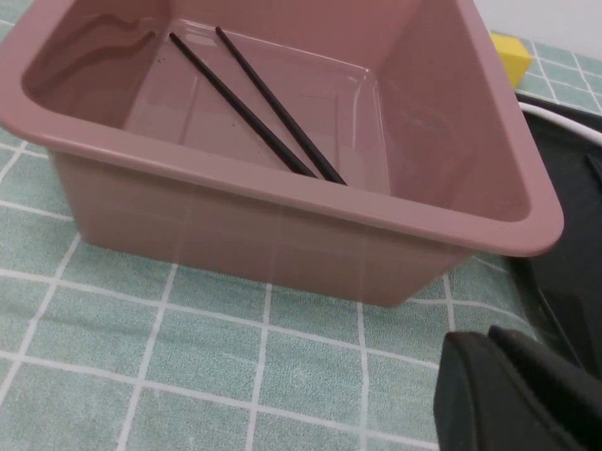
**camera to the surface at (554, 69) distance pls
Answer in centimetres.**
58.9 centimeters

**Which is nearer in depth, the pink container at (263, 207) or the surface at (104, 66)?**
the pink container at (263, 207)

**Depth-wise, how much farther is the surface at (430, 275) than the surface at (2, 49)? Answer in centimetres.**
3.7 centimeters

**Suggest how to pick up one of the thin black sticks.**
Pinch it gently across its narrow width.

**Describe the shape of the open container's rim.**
The rim is roughly rectangular with rounded corners.

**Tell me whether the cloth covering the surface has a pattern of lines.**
Yes, the cloth has pale lines forming a grid.

